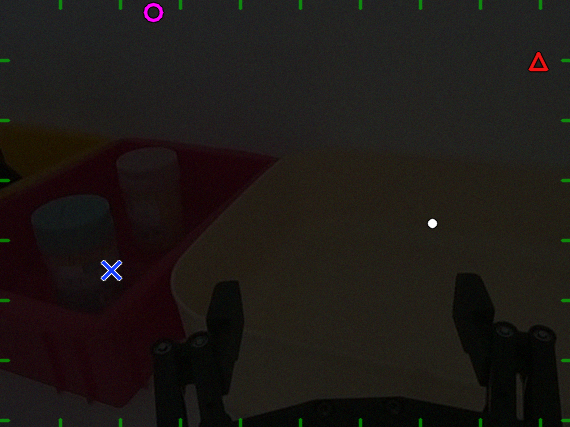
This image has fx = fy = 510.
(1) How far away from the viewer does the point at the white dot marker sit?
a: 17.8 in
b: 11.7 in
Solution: a
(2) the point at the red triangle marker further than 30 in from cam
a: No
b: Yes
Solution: a
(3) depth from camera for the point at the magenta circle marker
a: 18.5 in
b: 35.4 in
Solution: a
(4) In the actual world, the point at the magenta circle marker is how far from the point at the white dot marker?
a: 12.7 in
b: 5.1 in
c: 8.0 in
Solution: a
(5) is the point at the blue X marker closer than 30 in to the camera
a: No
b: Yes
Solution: b
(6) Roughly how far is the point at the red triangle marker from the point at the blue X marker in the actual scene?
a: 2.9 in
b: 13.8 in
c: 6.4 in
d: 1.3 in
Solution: b
